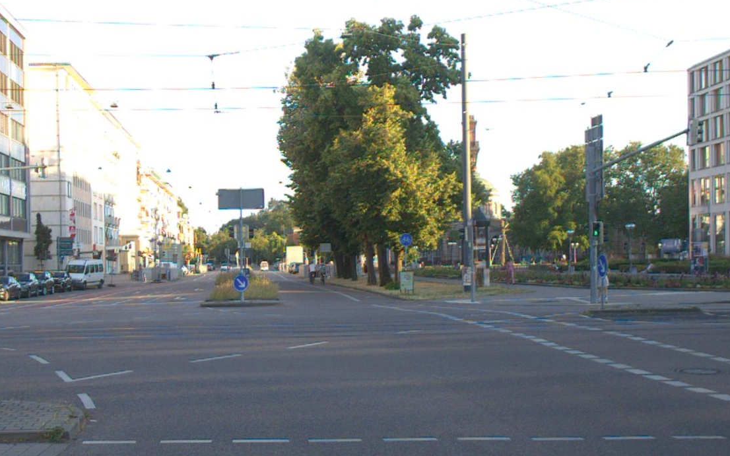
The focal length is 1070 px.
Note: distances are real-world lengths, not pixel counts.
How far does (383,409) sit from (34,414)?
12.4ft

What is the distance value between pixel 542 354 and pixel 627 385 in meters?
3.92

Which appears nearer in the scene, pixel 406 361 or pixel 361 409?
pixel 361 409

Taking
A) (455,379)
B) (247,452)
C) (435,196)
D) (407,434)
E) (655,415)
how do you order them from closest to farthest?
(247,452) < (407,434) < (655,415) < (455,379) < (435,196)

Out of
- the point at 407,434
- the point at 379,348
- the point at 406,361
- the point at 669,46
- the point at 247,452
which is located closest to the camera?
the point at 247,452

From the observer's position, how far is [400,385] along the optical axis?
14.1 m

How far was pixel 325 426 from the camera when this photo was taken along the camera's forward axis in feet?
34.8

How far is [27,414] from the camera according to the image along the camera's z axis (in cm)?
1053

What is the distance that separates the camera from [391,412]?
38.2ft

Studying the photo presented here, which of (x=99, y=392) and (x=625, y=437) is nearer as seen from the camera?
(x=625, y=437)

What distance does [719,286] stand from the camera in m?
49.1

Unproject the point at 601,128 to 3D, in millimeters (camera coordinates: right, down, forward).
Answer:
(9571, -3849, 44465)

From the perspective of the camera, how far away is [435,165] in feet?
202

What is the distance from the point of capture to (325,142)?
73163 millimetres

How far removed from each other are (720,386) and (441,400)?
3.95 meters

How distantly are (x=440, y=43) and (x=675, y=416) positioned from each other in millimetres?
57791

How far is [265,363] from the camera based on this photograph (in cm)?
1682

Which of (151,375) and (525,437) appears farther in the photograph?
(151,375)

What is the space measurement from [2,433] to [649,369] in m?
9.91

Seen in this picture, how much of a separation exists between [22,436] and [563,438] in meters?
5.02

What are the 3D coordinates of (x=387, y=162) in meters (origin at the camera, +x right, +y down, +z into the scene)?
(1.19, -3.40, 58.09)

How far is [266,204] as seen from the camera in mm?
46052

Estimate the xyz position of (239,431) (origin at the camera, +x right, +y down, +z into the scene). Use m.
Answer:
(-1.22, 1.89, 10.31)
